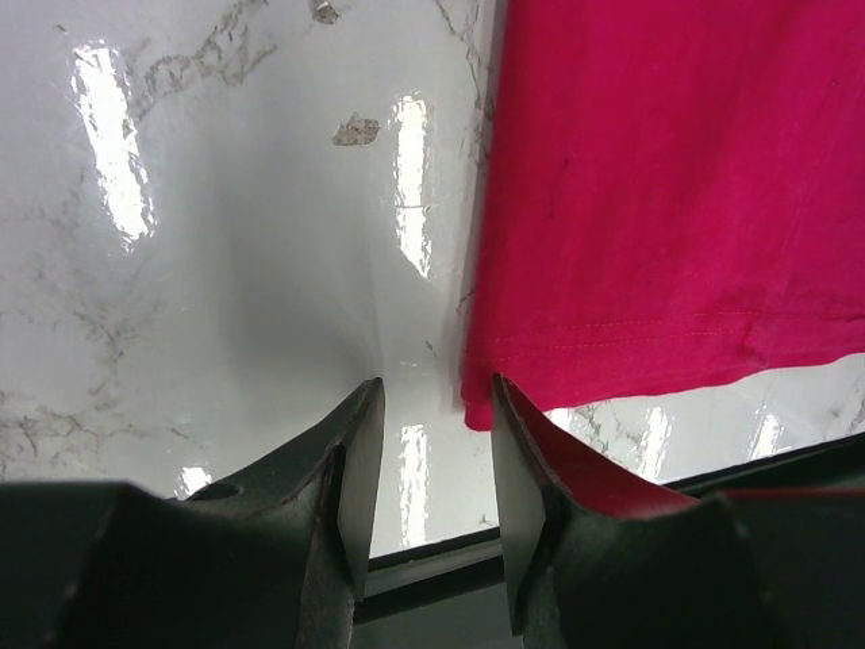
[request] The red cloth at 673,230: how far in front of the fingers, along the direction the hand points? In cm, please. Reply in plain English.
[reply] Looks like 4.2 cm.
[request] Operator question: is the red cloth at 673,230 on the right of the gripper? Yes or no?
[reply] yes
